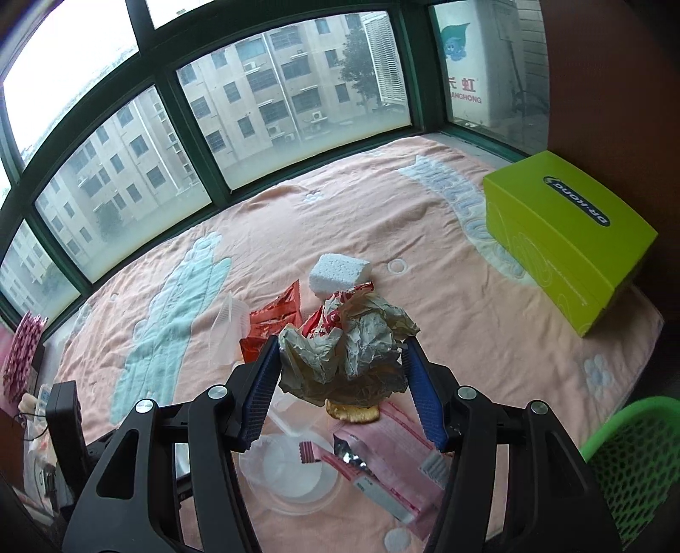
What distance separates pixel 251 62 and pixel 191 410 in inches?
26.78

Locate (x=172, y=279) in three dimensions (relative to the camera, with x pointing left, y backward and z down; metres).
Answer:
(0.351, -0.460, 0.010)

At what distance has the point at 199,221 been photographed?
60.8 centimetres

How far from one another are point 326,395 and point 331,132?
68.1 cm

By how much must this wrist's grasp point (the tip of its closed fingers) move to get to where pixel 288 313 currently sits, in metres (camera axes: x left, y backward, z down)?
(0.060, -0.154, 0.006)

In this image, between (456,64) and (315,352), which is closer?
(315,352)

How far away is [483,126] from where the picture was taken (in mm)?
717

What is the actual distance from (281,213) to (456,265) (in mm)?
349

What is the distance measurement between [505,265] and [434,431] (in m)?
0.28

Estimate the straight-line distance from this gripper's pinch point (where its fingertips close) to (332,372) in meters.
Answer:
0.02

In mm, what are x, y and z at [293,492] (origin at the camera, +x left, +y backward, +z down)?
(44, -170, 194)

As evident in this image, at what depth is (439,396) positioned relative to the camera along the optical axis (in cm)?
7.1

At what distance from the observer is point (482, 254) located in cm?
30.2

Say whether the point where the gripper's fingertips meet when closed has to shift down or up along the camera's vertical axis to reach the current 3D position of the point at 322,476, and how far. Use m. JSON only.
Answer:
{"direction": "down", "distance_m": 0.139}

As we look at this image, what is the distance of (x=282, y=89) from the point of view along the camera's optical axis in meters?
0.51

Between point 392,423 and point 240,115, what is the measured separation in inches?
26.52

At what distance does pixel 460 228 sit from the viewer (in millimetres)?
344

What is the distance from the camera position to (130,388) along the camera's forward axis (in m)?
0.29

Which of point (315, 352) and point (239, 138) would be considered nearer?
point (315, 352)

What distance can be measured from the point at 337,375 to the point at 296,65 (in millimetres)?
677

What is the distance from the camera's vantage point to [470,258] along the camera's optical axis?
0.992ft

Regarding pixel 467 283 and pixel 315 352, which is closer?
pixel 315 352

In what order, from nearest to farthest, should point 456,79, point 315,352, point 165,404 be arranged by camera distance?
point 315,352 < point 165,404 < point 456,79

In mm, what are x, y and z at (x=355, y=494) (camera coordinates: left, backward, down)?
(-11, -160, 183)

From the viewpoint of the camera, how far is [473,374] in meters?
0.21

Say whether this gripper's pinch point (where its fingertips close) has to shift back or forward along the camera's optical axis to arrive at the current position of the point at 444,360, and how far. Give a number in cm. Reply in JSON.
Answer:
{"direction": "forward", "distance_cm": 9.8}

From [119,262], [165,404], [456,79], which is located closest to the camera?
[165,404]
